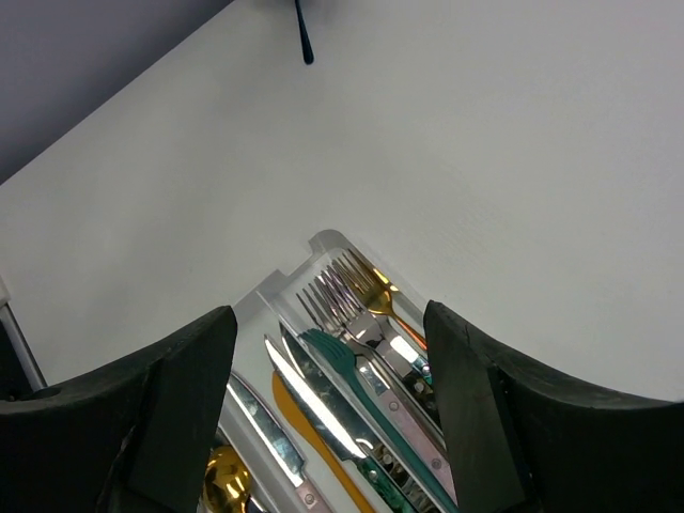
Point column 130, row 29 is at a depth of 49 cm.
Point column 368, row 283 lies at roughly 34 cm from the camera.
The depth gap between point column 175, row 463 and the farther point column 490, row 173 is 27 cm.
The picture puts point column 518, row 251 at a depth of 33 cm.
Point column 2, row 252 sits 44 cm from the camera.
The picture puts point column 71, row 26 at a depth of 45 cm.
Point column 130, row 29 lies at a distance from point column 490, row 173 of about 45 cm.
